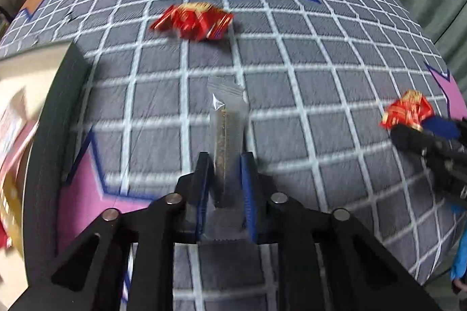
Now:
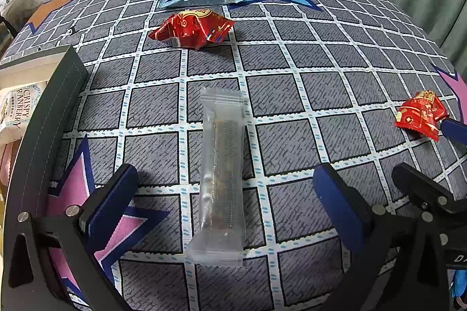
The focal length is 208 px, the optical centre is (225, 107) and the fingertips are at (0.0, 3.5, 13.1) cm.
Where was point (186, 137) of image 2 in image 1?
[188, 129]
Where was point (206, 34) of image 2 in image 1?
[206, 29]
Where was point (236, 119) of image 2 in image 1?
[239, 110]
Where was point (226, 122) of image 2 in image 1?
[230, 113]
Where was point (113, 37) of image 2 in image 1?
[112, 26]
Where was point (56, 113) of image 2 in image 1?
[62, 108]
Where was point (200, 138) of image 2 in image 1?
[202, 129]
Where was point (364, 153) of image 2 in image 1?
[349, 147]
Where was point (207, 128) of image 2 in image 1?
[214, 118]
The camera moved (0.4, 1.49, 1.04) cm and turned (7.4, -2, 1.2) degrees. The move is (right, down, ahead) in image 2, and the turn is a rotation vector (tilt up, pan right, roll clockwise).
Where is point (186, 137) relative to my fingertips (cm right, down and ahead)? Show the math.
In image 1: (188, 129)
Lens distortion: small
With the camera's turn undone = (188, 129) rotated by (-7.4, 2, -1.2) degrees = (195, 157)
Disparity in y = 157 - 137 = 20 px
Pixels from centre = 157 - 107 = 50 px
Depth = (focal length * move down - pixels from centre * move ahead) / disparity = (208 * 1.49 - 50 * 1.04) / 20 = (309.92 - 52) / 20 = 257.92 / 20 = 12.9 cm
Right of the camera = (x - centre x) * depth / focal length = (186 - 225) * 12.9 / 208 = -2.4 cm
Down from the camera = (y - centre y) * depth / focal length = (137 - 107) * 12.9 / 208 = 1.9 cm
From the fingertips = (right, down, depth) - fingertips = (-2.4, 1.9, 12.9) - (0.0, 3.5, 13.1) = (-2.4, -1.6, -0.2) cm
Would closing now pinch that exact spot? maybe
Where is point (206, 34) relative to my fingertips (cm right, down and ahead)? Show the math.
In image 1: (206, 29)
Lens distortion: small
With the camera's turn undone = (206, 29) rotated by (-7.4, 2, -1.2) degrees = (213, 59)
Disparity in y = 59 - 34 = 25 px
Pixels from centre = 59 - 107 = -48 px
Depth = (focal length * move down - pixels from centre * move ahead) / disparity = (208 * 1.49 - (-48) * 1.04) / 25 = (309.92 - (-49.92)) / 25 = 359.84 / 25 = 14.4 cm
Right of the camera: about -1.3 cm
Down from the camera: about -5.3 cm
From the fingertips = (right, down, depth) - fingertips = (-1.3, -5.3, 14.4) - (0.0, 3.5, 13.1) = (-1.3, -8.8, 1.3) cm
Would closing now pinch that exact spot? no
